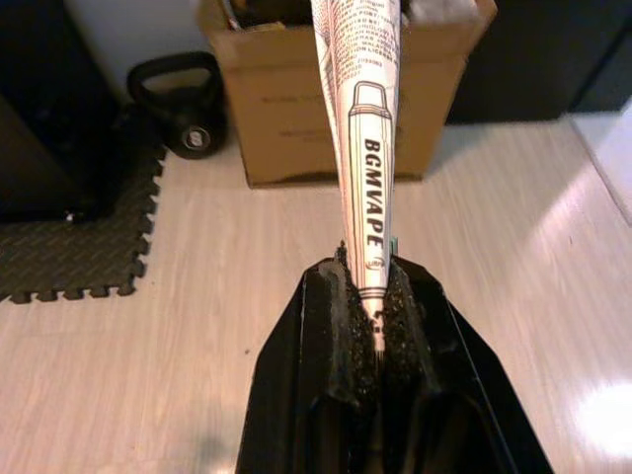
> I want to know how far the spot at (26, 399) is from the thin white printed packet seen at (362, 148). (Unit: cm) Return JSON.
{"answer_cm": 85.2}
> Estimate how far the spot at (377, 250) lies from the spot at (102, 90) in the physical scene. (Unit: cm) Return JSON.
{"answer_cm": 114.1}
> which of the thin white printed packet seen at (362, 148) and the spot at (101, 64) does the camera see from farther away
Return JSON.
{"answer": "spot at (101, 64)"}
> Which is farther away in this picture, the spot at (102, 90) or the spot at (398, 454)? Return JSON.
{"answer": "spot at (102, 90)"}
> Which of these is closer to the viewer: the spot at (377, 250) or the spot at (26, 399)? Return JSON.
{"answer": "spot at (377, 250)"}
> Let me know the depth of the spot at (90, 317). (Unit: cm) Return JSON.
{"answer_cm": 76.7}
